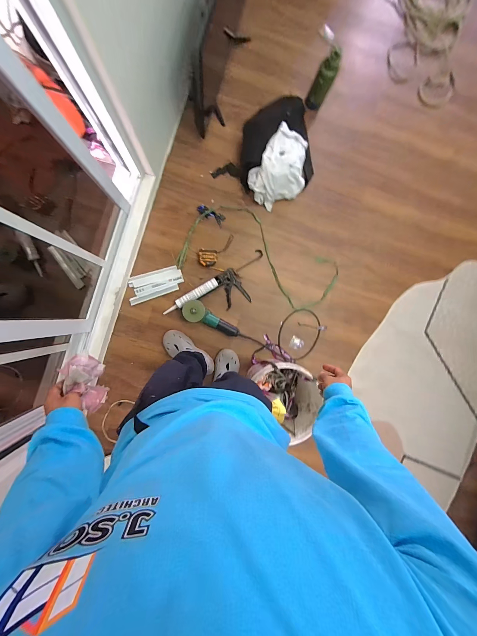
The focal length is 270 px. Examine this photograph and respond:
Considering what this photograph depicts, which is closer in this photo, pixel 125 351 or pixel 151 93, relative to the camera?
pixel 151 93

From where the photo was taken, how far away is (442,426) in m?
1.458

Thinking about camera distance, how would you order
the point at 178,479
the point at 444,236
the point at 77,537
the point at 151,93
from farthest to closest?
1. the point at 444,236
2. the point at 151,93
3. the point at 178,479
4. the point at 77,537

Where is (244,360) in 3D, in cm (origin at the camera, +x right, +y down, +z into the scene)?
(3.2, 20.7, 132.2)

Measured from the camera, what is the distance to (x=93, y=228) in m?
1.387

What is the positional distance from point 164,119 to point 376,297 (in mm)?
1342

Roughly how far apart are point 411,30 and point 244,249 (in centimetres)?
147.7

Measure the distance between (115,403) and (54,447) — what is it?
3.033 ft

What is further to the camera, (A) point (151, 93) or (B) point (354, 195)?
(B) point (354, 195)

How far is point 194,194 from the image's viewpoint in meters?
1.308

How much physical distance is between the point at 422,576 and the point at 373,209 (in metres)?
1.422

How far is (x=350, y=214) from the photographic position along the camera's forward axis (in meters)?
1.320

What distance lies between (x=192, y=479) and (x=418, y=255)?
1.525 metres

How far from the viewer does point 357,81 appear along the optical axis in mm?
1317

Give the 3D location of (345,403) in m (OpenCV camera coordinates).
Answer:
(0.217, 0.171, 0.542)

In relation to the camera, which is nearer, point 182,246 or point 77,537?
point 77,537

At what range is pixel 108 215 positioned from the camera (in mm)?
1220

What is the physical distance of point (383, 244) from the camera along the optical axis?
1.338 metres

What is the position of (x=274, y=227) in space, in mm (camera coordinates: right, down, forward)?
(184, -469, 1368)

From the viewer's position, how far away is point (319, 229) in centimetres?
134.6

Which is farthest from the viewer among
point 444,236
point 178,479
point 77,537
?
point 444,236

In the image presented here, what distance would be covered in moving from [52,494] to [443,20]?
252.6cm

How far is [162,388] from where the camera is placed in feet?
2.248
